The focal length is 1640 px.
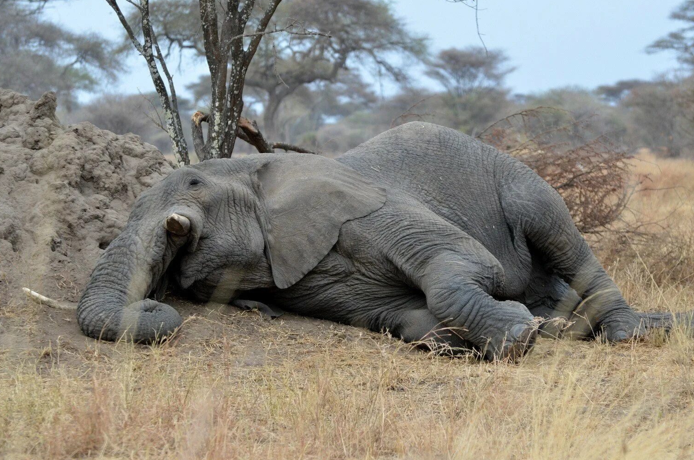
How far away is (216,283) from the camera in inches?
401

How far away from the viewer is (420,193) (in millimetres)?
11250

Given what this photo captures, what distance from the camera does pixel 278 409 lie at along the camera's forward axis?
273 inches

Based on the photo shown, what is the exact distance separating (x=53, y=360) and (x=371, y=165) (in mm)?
3730

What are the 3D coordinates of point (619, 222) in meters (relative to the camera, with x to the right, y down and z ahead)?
(3.36, -0.10, 20.28)

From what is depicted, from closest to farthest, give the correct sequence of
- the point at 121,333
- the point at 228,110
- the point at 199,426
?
the point at 199,426
the point at 121,333
the point at 228,110

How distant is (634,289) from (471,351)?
176 inches

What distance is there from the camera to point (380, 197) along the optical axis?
35.0 ft

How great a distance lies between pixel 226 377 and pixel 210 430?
1709 mm

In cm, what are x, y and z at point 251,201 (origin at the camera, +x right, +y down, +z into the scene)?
(-60, -18, 1039)

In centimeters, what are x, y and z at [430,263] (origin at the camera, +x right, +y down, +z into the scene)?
(51, 20, 997)

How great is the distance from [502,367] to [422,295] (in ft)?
6.90

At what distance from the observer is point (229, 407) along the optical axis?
6995 millimetres

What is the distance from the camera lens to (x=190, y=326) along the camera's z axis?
383 inches

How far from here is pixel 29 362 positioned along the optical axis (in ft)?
27.0

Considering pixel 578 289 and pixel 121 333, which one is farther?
pixel 578 289

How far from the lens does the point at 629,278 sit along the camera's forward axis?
14.1 m

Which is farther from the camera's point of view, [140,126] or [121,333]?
[140,126]

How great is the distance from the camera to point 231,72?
46.1ft

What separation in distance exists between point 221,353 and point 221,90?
5.01 metres

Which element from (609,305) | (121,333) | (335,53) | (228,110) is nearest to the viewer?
(121,333)

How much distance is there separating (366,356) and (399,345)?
0.39 meters

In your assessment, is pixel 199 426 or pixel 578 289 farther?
pixel 578 289
